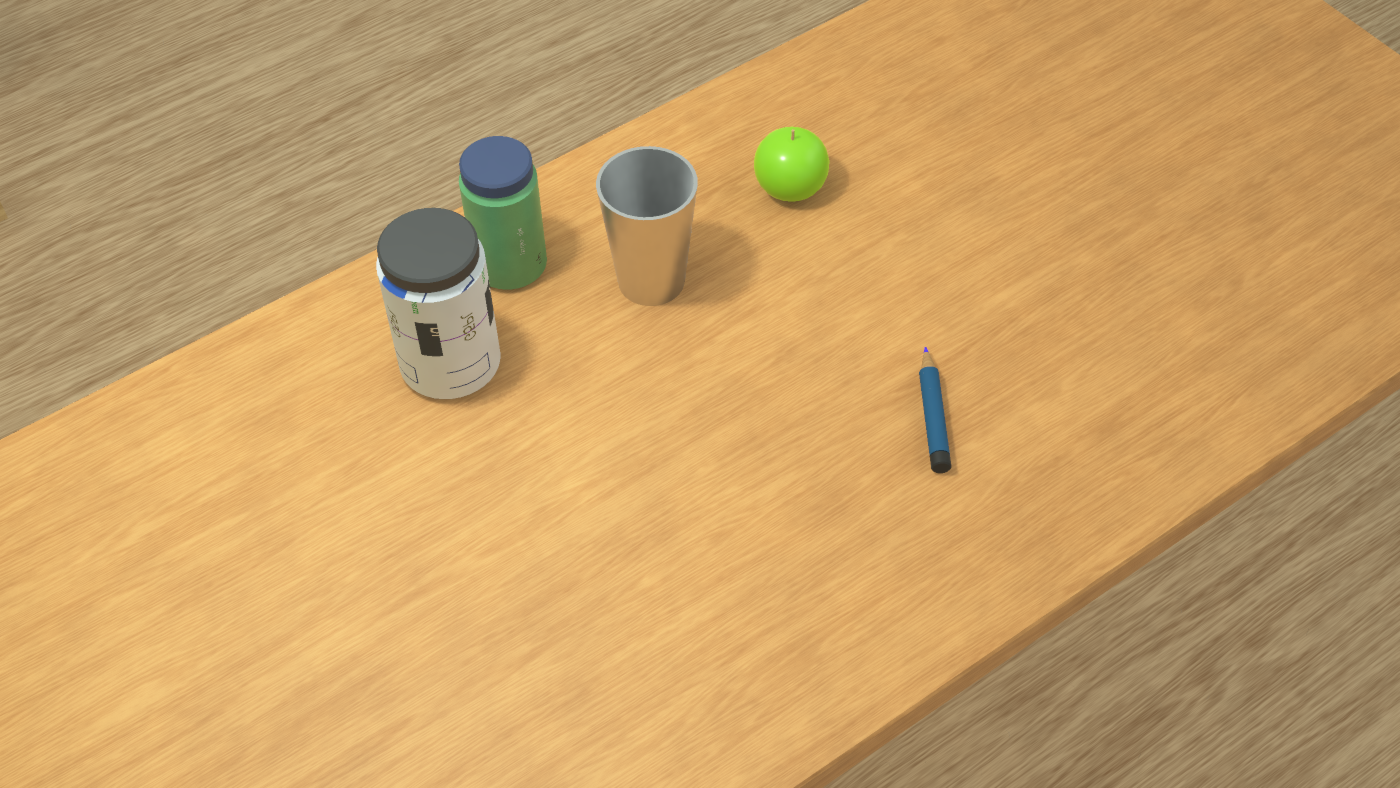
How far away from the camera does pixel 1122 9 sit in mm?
1657

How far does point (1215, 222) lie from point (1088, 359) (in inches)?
7.50

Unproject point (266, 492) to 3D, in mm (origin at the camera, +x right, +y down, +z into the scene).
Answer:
(-324, 74, 1343)

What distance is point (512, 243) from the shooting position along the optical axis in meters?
1.410

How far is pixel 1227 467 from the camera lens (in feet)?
4.423

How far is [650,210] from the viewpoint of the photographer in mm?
1441

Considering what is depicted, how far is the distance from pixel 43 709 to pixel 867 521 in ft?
1.949

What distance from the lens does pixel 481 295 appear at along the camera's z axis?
1.324 meters

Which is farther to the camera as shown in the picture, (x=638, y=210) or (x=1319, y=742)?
(x=1319, y=742)

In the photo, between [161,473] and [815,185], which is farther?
[815,185]

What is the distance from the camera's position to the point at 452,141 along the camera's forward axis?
2.507 m

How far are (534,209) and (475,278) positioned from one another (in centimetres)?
11.8

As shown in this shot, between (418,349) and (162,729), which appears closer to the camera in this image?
(162,729)

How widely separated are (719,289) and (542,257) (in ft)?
0.477

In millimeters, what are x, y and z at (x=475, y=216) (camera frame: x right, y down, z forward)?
(-174, -137, 1391)

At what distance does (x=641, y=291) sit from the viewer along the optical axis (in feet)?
4.698

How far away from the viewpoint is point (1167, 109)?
1578mm
